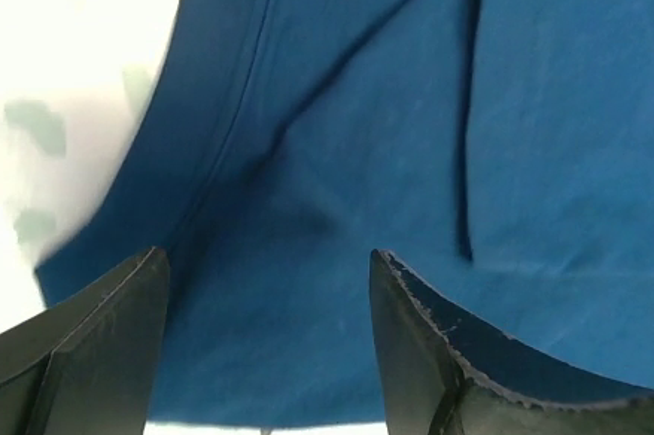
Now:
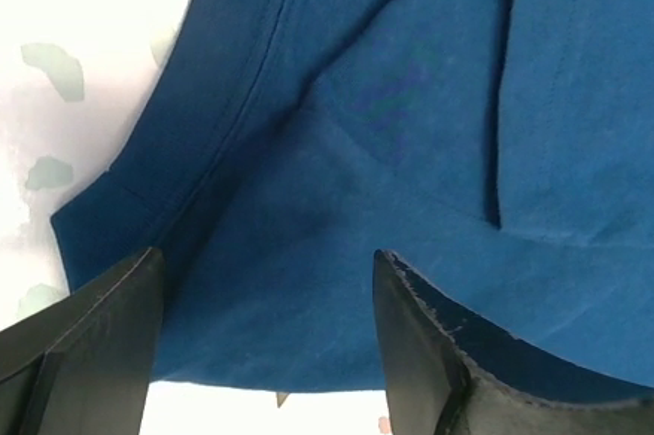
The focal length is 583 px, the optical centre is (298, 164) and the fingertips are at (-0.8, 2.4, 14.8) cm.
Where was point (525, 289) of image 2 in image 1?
[501, 320]
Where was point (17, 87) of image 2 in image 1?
[1, 144]
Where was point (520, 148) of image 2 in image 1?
[489, 185]
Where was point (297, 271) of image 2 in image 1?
[275, 313]
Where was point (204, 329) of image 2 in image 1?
[188, 372]
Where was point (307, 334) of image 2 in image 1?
[287, 373]
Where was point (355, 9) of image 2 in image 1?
[324, 61]
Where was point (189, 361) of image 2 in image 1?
[174, 403]
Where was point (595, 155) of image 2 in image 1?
[562, 189]
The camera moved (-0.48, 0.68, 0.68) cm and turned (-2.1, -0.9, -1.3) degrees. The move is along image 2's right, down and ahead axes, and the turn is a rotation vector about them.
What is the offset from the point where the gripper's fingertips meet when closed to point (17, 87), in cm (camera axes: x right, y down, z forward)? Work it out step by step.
In image 1: (1, 144)
Lens distortion: small
Corrected for the turn = (1, 144) rotated by (2.1, 0.9, 1.3) degrees = (13, 116)
Parallax in y = 116 - 87 = 29 px
Pixels from centre = 116 - 164 = -48 px
Depth = (focal length * move down - pixels from centre * move ahead) / parallax = (583 * 0.68 - (-48) * 0.68) / 29 = (396.44 - (-32.64)) / 29 = 429.08 / 29 = 14.8 cm
Right of the camera = (x - centre x) * depth / focal length = (17 - 298) * 14.8 / 583 = -7.1 cm
Down from the camera = (y - centre y) * depth / focal length = (87 - 164) * 14.8 / 583 = -2.0 cm
From the fingertips = (right, down, depth) - fingertips = (-7.1, -2.0, 14.8) - (-0.8, 2.4, 14.8) = (-6.3, -4.4, 0.0) cm
Would closing now pinch that exact spot? no
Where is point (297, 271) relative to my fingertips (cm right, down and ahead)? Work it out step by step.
In image 1: (275, 313)
Lens distortion: small
Corrected for the turn = (275, 313) rotated by (2.1, 0.9, 1.3) degrees = (281, 290)
Parallax in y = 290 - 271 = 19 px
Pixels from centre = 290 - 164 = 126 px
Depth = (focal length * move down - pixels from centre * move ahead) / parallax = (583 * 0.68 - 126 * 0.68) / 19 = (396.44 - 85.68) / 19 = 310.76 / 19 = 16.4 cm
Right of the camera = (x - centre x) * depth / focal length = (297 - 298) * 16.4 / 583 = 0.0 cm
Down from the camera = (y - centre y) * depth / focal length = (271 - 164) * 16.4 / 583 = 3.0 cm
From the fingertips = (right, down, depth) - fingertips = (0.0, 3.0, 16.4) - (-0.8, 2.4, 14.8) = (0.8, 0.6, 1.6) cm
Would closing now pinch that exact spot? maybe
